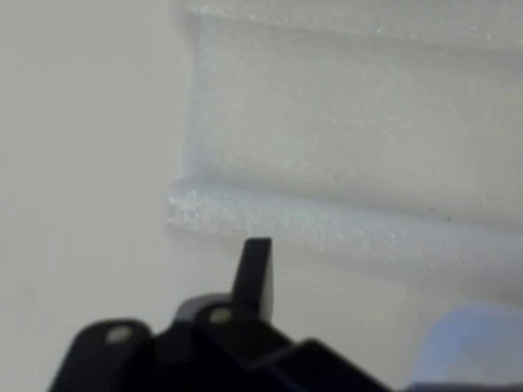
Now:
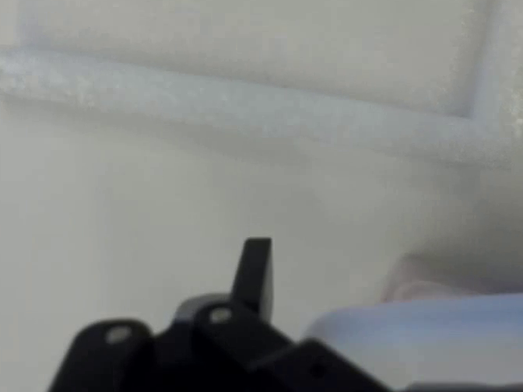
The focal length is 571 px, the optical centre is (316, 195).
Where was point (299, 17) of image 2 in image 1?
[464, 153]
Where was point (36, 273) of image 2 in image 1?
out of view
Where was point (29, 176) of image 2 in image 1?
hidden
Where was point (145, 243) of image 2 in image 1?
hidden
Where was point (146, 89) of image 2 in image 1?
[309, 224]
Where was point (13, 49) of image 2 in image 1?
[185, 186]
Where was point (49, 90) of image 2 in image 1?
[216, 224]
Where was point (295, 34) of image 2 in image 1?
[460, 170]
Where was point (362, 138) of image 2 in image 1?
out of view
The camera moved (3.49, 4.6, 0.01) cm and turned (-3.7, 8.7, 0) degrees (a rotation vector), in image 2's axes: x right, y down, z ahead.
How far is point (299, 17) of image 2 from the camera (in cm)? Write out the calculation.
In image 1: (464, 153)
Lens distortion: small
With the camera's turn undone = (464, 153) rotated by (3.7, -8.7, 0) degrees = (375, 117)
Parallax in y = 117 - 17 = 100 px
Pixels from centre = 117 - 195 = -78 px
Depth = (focal length × move down - pixels from centre × move ahead) / parallax = (571 × 4.6 - (-78) × 0.01) / 100 = (2626.6 - (-0.78)) / 100 = 2627.38 / 100 = 26.3 cm
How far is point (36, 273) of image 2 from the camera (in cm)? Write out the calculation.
In image 1: out of view, so can't triangulate
Depth by eye ≈ 28.8 cm
